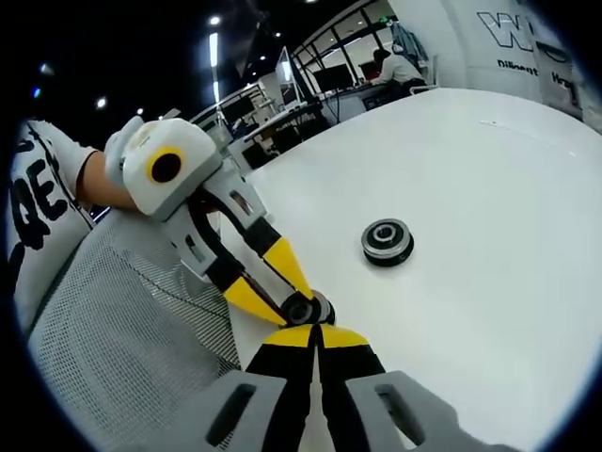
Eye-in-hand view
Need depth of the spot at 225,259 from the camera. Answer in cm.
Depth: 13.3 centimeters.

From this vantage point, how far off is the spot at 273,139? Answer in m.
Depth: 3.200 meters.

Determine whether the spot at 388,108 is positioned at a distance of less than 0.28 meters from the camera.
no

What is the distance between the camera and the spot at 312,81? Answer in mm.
3590 millimeters, roughly.

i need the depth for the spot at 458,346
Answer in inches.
About 3.2 inches from the camera.

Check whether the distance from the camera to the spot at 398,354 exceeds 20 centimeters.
no

